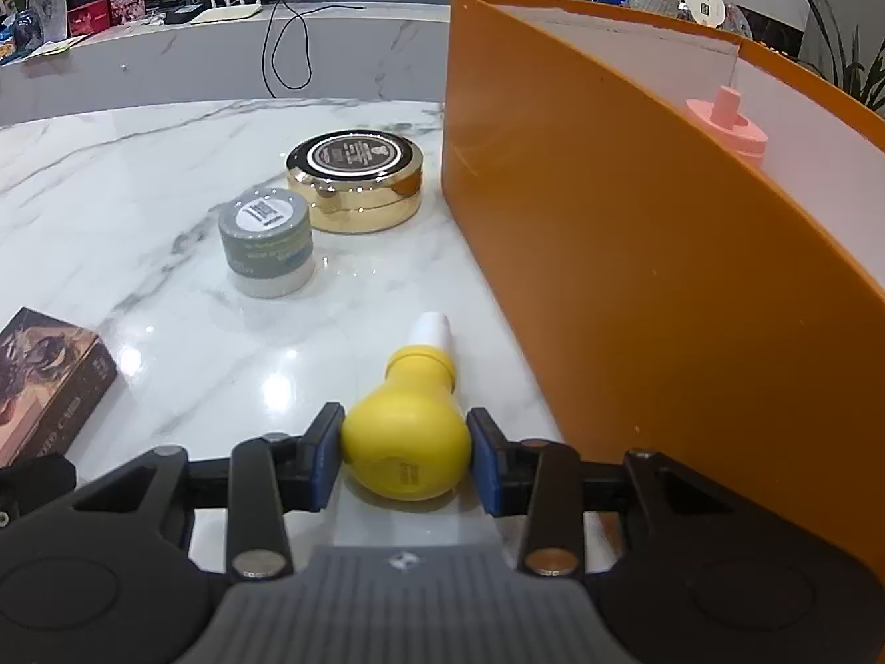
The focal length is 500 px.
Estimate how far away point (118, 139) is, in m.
0.359
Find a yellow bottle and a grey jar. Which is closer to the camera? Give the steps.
Yellow bottle: pixel (409, 445), depth ≈ 11.1 cm
Grey jar: pixel (269, 242), depth ≈ 20.1 cm
Comparison: 11.1 < 20.1
Closer to the camera: yellow bottle
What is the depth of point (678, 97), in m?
0.274
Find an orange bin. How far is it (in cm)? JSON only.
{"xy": [648, 266], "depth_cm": 10.9}
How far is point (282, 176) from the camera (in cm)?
30.3
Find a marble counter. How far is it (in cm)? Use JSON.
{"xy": [82, 226], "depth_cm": 26.3}
